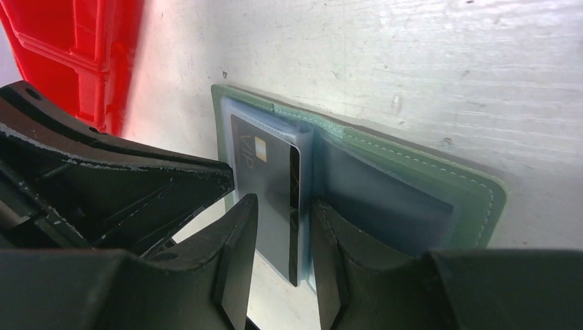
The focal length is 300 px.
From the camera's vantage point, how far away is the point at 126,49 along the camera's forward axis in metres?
0.284

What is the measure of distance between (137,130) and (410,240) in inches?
13.57

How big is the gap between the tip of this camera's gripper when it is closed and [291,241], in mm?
22

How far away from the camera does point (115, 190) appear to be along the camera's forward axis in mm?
152

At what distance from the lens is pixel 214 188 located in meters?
0.178

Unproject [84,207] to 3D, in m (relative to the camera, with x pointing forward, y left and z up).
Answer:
(0.149, 0.103, -0.022)

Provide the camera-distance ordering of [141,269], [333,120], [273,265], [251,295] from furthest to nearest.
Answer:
[251,295]
[273,265]
[333,120]
[141,269]

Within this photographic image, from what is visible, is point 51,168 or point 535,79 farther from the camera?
point 51,168

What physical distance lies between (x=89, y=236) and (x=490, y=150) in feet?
0.571

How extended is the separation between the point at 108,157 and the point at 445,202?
0.495ft

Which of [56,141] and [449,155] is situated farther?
[56,141]

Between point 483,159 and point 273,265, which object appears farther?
point 273,265

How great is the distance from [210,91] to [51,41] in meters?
0.170

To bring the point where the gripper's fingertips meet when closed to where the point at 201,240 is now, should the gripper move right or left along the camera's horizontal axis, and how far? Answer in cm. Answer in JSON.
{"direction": "left", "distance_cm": 2.3}

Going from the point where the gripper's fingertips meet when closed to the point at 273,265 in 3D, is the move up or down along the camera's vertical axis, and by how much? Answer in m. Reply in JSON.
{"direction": "down", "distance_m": 0.040}

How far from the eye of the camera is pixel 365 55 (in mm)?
108

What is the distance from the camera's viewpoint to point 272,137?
0.138 meters

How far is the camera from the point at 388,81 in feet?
0.344

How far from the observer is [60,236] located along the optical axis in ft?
0.452

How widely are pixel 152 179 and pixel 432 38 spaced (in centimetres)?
14.4

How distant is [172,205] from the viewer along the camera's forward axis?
0.170m

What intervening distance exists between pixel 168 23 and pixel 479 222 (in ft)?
0.747

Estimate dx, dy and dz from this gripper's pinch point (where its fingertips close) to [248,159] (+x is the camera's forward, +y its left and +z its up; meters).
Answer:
(0.010, 0.019, 0.021)

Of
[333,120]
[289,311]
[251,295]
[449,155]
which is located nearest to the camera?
[449,155]

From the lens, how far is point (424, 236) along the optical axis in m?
0.112

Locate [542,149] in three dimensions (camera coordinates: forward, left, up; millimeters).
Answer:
(79, -68, 4)

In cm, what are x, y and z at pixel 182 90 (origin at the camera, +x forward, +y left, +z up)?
(23.2, 8.3, 5.8)
